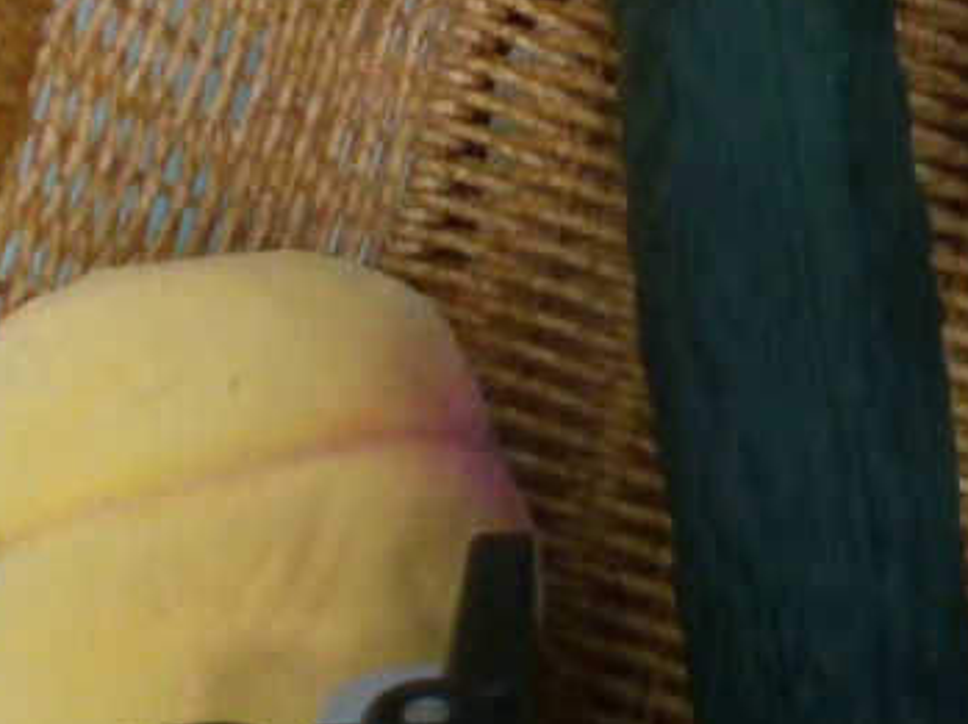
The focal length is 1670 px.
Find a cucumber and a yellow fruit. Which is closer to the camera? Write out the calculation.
Cucumber: at (789, 303), depth ≈ 21.7 cm
Yellow fruit: at (223, 475), depth ≈ 19.4 cm
Compare the depths: 19.4 < 21.7
Closer: yellow fruit
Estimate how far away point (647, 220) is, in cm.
22.9
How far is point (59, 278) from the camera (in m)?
0.243
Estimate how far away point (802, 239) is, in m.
0.218
